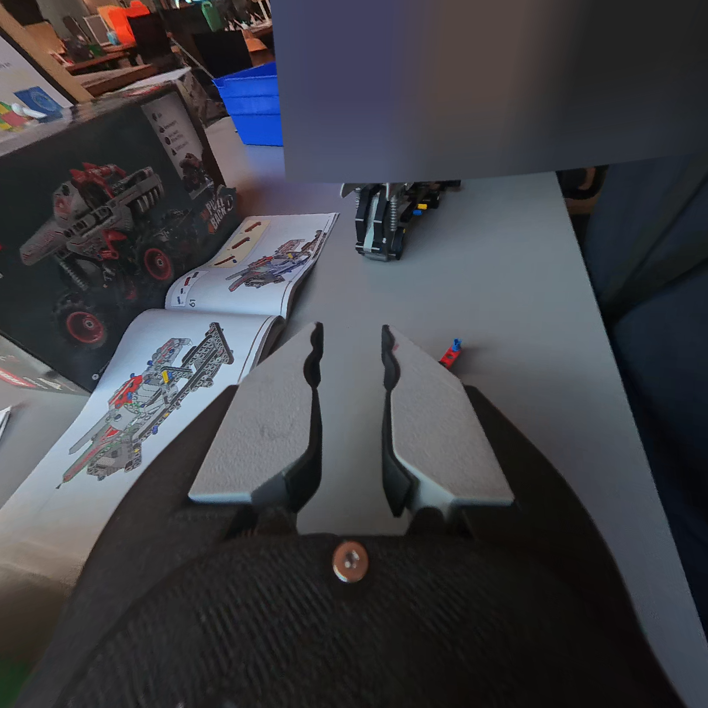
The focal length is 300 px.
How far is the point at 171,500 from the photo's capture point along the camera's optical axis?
2.47 inches

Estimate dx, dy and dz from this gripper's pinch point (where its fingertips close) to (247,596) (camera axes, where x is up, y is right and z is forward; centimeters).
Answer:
(-5.2, -1.6, -10.7)

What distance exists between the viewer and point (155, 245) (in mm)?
270

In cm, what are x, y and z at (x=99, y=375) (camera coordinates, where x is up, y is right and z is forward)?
(-1.7, -19.8, 23.2)

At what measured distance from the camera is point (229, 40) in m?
2.381

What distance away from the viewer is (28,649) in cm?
13.9

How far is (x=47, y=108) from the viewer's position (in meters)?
0.311

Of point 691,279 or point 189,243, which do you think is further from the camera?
point 189,243

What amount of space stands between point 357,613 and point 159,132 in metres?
0.371

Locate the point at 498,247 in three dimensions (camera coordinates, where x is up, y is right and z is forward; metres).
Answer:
(0.103, 0.140, 0.288)

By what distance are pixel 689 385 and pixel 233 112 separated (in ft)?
2.485

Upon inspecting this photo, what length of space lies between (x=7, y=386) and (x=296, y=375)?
1.041 feet

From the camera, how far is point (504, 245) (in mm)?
290

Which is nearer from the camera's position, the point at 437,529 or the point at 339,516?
the point at 437,529

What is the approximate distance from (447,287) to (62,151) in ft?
0.967

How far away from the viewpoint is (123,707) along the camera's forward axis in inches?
1.44

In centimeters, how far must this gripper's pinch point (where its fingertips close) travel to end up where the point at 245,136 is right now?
65.5

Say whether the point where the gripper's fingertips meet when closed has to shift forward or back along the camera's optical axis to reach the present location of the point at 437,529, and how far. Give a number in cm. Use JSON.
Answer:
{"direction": "back", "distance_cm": 9.5}

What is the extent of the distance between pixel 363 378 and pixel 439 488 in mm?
149

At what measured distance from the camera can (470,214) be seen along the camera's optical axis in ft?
1.093

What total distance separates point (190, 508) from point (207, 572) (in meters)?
0.017

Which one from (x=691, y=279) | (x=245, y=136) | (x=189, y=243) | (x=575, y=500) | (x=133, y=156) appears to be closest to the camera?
(x=575, y=500)

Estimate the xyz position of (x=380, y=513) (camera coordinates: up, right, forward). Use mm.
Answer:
(-84, 14, 157)

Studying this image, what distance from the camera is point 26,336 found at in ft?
0.612

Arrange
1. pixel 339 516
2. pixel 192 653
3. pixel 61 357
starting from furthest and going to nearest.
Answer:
pixel 61 357, pixel 339 516, pixel 192 653

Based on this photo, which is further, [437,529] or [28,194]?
[28,194]

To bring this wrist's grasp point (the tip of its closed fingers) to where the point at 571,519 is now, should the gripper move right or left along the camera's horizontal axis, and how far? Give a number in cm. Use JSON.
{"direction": "right", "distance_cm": 4.4}
